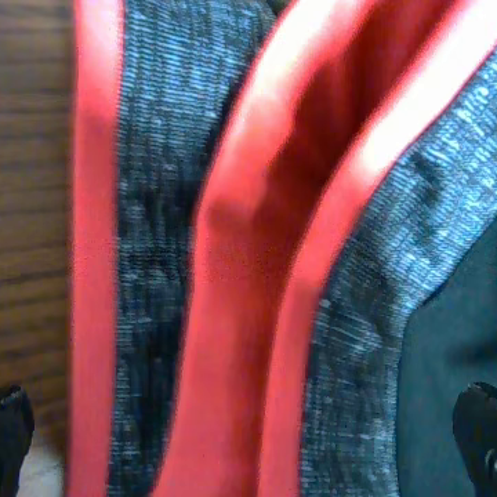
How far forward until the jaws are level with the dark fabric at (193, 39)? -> 1.8 inches
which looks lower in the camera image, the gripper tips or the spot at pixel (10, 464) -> The spot at pixel (10, 464)
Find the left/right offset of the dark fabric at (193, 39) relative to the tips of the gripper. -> Left: 0.4 inches
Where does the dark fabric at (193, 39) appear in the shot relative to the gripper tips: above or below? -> Above
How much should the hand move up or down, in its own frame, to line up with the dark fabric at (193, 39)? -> Up: 2.8 inches
